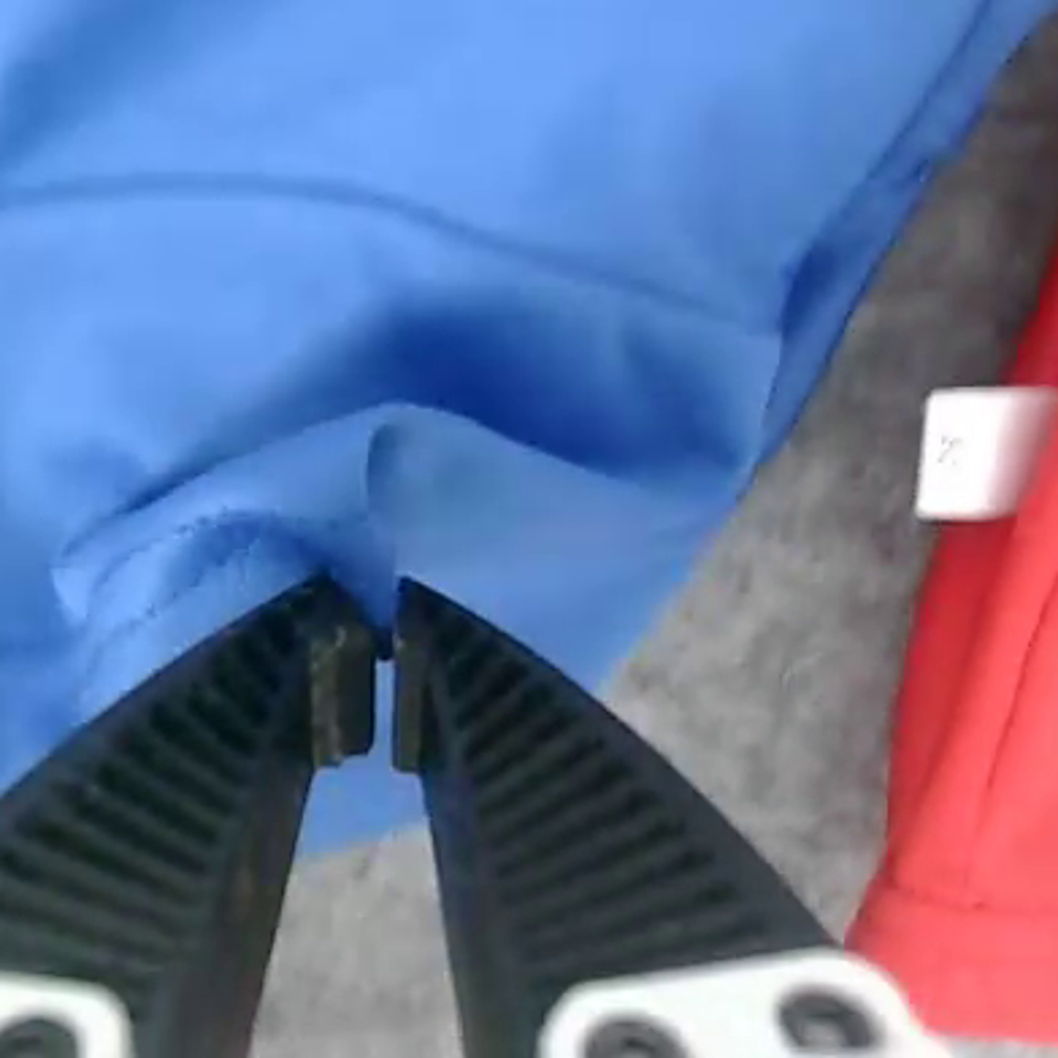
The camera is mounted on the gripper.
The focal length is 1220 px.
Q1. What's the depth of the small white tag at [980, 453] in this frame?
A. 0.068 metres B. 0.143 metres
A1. B.

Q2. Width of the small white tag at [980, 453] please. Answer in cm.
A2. 1.4 centimetres

